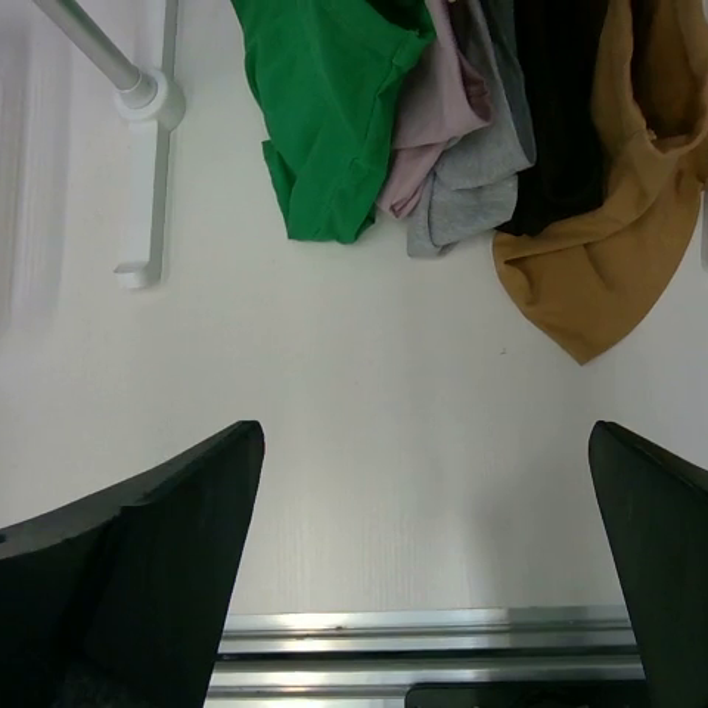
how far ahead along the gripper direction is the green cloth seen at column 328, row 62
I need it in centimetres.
about 26 centimetres
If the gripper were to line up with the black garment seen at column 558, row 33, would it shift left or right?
right
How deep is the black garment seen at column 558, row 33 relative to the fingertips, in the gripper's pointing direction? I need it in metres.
about 0.25 metres
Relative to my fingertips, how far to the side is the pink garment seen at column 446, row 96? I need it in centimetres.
right: 1 centimetre
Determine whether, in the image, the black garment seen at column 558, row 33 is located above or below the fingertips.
above
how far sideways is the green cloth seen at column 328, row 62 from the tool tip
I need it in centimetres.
left: 6 centimetres
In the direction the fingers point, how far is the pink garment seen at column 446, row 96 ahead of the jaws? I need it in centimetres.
about 24 centimetres
